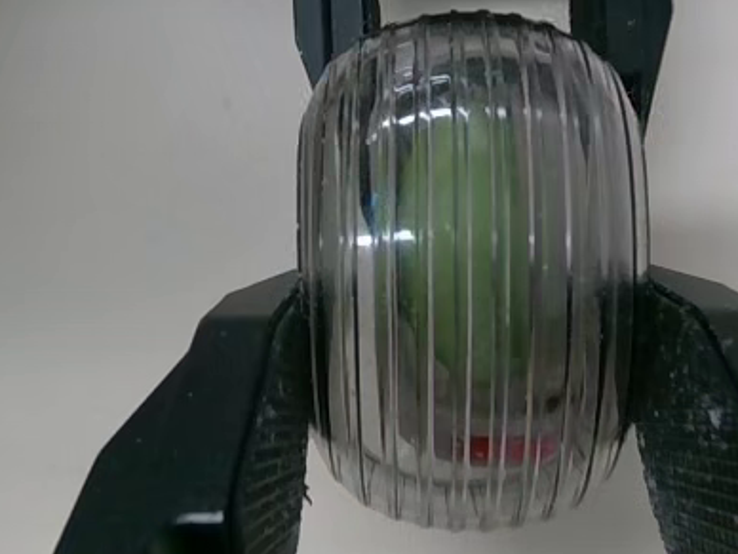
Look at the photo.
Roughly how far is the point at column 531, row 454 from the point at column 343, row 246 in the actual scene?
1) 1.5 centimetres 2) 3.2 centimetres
2
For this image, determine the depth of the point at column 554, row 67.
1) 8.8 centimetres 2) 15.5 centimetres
1
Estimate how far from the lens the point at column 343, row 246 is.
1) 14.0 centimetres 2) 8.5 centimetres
2
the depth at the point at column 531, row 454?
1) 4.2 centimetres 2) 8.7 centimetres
2
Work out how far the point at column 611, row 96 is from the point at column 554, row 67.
0.8 centimetres
